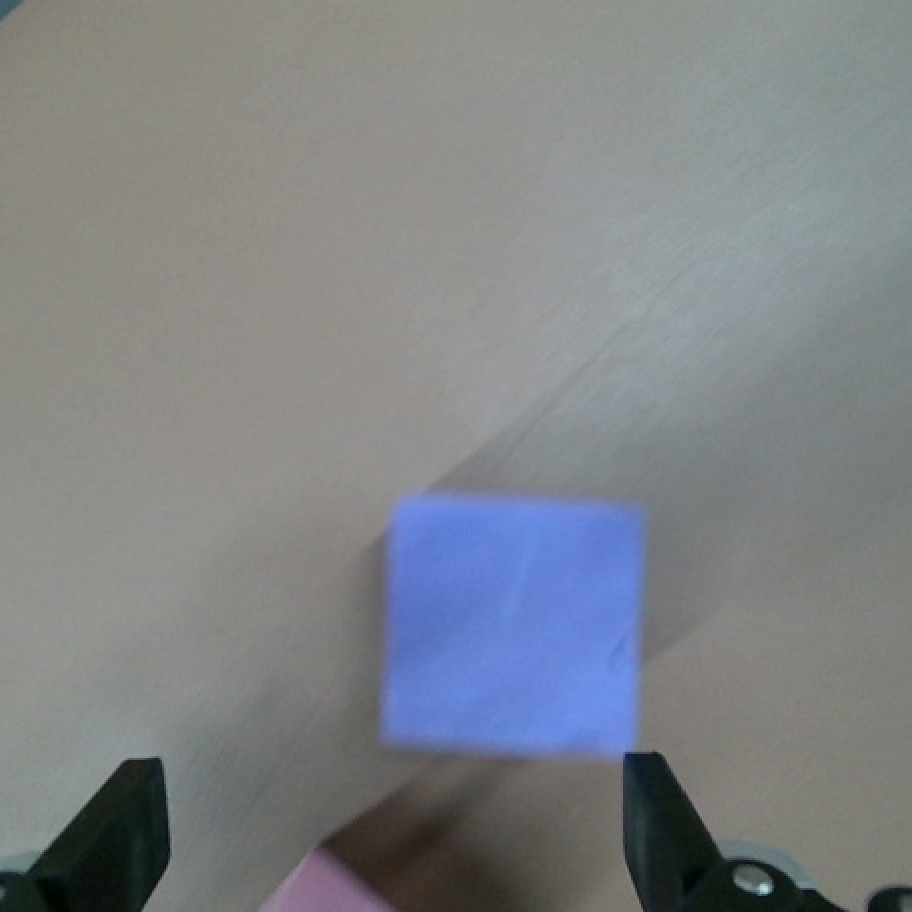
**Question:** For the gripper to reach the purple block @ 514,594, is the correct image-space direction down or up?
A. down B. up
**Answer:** B. up

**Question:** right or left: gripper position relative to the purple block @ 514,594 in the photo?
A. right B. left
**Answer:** B. left

